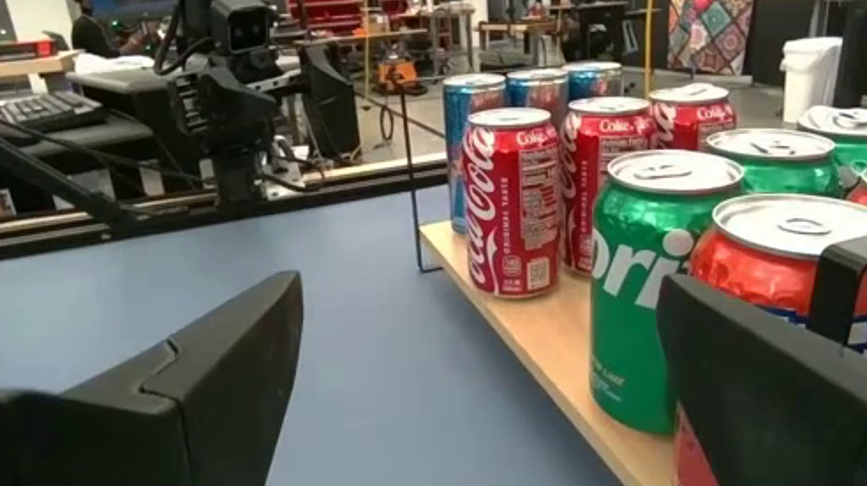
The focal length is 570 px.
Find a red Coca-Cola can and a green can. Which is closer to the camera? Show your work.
Red Coca-Cola can: pixel (510, 134), depth ≈ 36.4 cm
Green can: pixel (663, 192), depth ≈ 22.4 cm
Compare the depths: 22.4 < 36.4
Closer: green can
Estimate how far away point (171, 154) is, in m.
1.07
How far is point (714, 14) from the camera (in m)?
4.78
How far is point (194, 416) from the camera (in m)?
0.06
